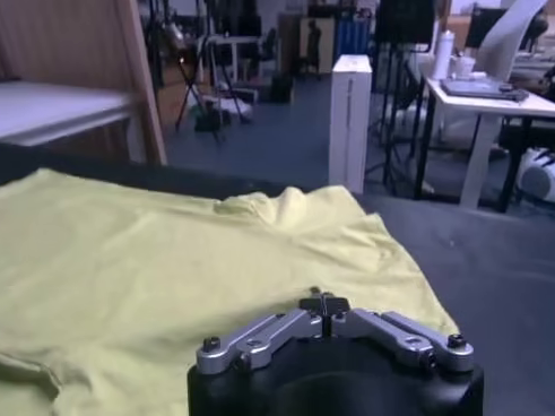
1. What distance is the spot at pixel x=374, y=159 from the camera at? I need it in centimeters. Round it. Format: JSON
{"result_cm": 307}
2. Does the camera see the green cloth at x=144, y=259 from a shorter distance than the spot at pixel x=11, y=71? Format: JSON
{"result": true}
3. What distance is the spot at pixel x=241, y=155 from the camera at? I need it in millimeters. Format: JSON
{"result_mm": 3180}
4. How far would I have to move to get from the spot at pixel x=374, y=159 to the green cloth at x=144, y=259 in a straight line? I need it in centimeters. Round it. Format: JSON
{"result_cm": 289}
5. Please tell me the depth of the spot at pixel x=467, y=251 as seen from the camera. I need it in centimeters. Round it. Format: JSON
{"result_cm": 39}
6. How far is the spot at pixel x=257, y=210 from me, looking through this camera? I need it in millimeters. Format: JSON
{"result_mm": 473}
